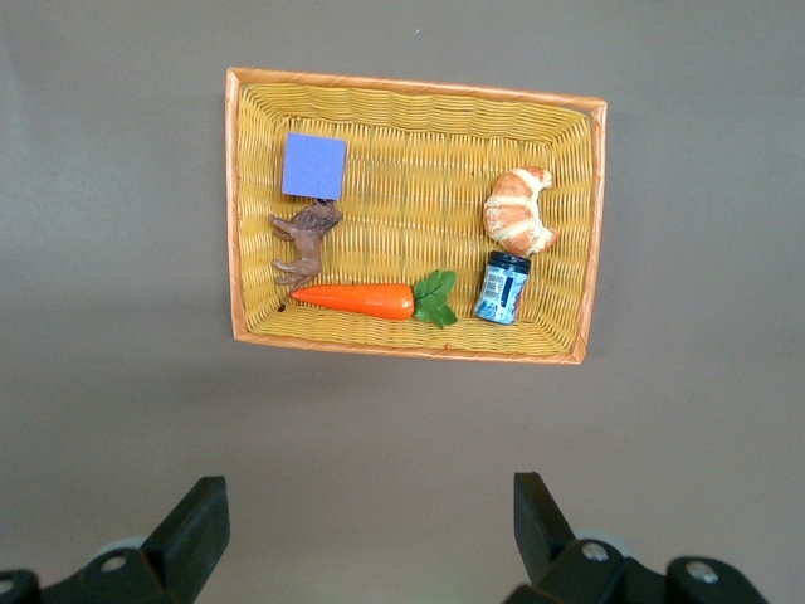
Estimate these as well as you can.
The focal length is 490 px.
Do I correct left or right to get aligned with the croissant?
right

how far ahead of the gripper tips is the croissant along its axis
380 millimeters

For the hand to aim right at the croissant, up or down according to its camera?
up

